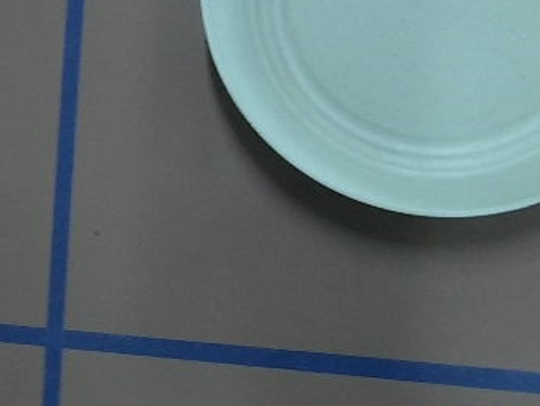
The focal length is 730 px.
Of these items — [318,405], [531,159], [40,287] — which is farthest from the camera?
[40,287]

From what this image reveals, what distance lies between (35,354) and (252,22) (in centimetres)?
21.0

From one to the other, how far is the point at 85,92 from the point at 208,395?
0.571ft

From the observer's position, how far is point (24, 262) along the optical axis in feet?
1.28

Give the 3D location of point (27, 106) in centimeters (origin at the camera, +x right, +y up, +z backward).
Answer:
(-13.3, 5.3, -39.4)

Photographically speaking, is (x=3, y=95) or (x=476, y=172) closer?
(x=476, y=172)

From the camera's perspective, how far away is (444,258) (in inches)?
14.10

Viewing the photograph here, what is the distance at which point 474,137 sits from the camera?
0.35m

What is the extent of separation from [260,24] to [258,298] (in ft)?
0.45

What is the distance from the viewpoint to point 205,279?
37.5 centimetres

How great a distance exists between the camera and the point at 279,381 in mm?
367

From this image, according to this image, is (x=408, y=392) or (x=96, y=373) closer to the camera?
(x=408, y=392)

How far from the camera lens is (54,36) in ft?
1.29

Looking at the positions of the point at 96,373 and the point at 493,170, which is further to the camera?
the point at 96,373

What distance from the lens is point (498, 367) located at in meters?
0.35

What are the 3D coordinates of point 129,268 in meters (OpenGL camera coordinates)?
(-0.074, -0.035, -0.381)

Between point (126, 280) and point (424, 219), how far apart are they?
6.16 inches

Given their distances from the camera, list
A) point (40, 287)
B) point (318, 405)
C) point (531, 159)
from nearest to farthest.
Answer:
point (531, 159) < point (318, 405) < point (40, 287)

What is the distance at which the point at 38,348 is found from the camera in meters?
0.39

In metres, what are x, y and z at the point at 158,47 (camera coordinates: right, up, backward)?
(-0.060, 0.083, -0.385)

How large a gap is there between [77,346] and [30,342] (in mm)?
27

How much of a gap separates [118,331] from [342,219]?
0.13 metres

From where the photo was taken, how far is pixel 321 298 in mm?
366
